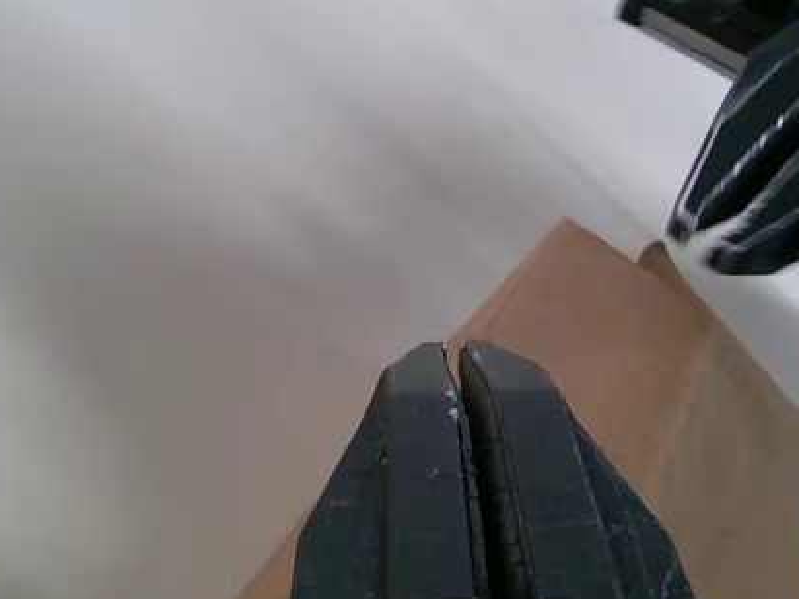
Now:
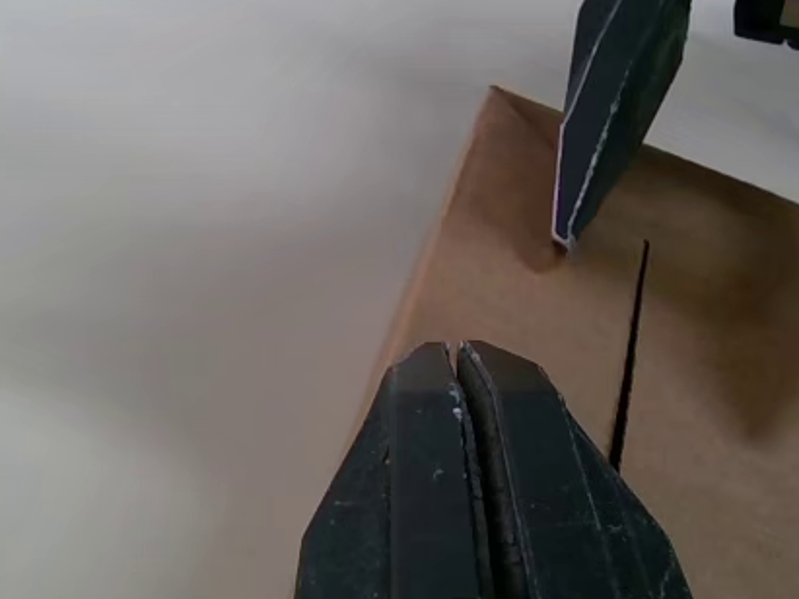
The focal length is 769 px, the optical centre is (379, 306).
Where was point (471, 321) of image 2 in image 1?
hidden
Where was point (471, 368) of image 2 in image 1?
on the gripper
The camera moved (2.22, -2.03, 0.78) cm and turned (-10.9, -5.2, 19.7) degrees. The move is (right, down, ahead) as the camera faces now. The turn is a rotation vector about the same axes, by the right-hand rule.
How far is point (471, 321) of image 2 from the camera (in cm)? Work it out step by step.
In image 1: hidden, so can't triangulate
Estimated depth: about 11.3 cm
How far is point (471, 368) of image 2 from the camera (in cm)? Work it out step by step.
In image 1: it moves with the camera, so can't triangulate
Estimated depth: about 8.6 cm
